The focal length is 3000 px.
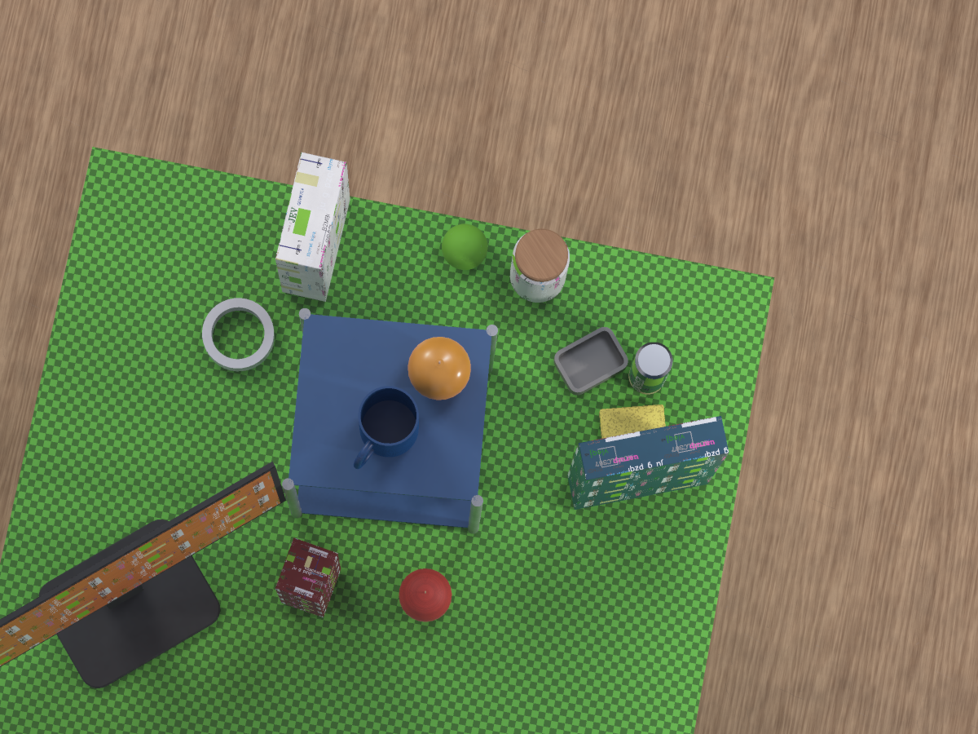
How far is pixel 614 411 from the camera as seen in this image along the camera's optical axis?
429.6 cm

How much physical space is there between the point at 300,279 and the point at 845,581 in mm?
1281

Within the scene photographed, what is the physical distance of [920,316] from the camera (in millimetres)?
5120

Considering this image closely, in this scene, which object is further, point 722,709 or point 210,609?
point 722,709

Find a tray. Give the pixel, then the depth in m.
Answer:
(590,360), 4.332 m

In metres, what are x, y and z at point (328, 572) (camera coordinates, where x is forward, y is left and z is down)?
(4.080, 0.219, 0.279)

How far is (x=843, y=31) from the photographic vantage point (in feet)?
17.085

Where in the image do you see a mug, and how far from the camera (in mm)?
(387, 423), 4012 mm

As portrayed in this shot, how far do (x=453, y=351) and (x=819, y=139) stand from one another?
1407 mm

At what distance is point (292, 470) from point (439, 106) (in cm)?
131.6

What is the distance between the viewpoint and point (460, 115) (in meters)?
5.164

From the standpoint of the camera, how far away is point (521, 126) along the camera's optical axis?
516.3cm

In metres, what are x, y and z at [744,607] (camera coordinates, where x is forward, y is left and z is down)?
(5.024, -0.428, 0.402)

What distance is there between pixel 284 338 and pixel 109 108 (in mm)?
980

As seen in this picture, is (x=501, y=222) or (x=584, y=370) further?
(x=501, y=222)

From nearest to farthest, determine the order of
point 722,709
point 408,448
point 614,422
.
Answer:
point 408,448 → point 614,422 → point 722,709

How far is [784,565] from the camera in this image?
198.34 inches

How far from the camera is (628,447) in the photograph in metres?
4.010

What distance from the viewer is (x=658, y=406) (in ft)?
14.105
